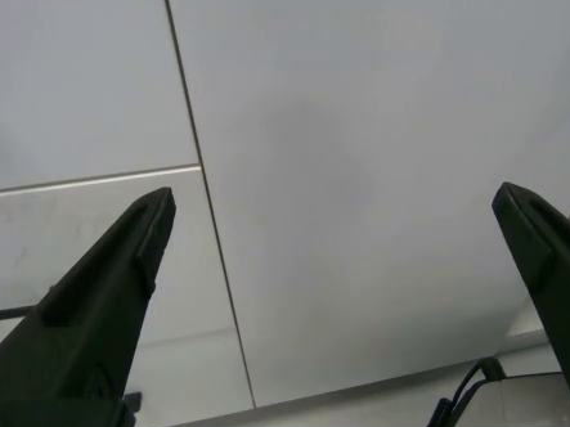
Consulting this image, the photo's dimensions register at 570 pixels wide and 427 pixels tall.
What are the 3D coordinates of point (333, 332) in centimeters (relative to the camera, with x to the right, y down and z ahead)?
(5.8, 13.8, 48.5)

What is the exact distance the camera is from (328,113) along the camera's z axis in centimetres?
30.3

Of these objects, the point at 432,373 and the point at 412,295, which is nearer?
the point at 412,295

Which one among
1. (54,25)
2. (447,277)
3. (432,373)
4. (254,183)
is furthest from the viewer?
(432,373)

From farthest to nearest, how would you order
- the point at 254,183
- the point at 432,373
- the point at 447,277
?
the point at 432,373
the point at 447,277
the point at 254,183

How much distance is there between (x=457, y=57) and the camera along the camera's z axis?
290mm

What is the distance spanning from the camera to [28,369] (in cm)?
7.3

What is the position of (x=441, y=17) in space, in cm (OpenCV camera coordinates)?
(10.2, -12.6, 27.1)

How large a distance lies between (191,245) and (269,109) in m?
0.137

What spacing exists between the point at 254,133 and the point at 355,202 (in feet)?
0.363

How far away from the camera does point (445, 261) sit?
1.428ft

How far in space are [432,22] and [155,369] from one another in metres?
0.432

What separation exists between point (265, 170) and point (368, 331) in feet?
0.878

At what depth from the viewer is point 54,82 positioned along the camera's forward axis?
0.265 metres

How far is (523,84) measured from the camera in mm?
312

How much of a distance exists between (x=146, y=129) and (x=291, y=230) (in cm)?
14.5

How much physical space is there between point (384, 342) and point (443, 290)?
0.106 m

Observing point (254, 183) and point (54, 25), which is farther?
point (254, 183)

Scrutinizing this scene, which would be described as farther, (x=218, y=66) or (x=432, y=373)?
(x=432, y=373)

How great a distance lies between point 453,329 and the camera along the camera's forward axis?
0.534m

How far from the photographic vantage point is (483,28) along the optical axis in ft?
0.918

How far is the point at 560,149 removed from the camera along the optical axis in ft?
1.192

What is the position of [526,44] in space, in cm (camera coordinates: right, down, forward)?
(17.1, -11.9, 29.2)
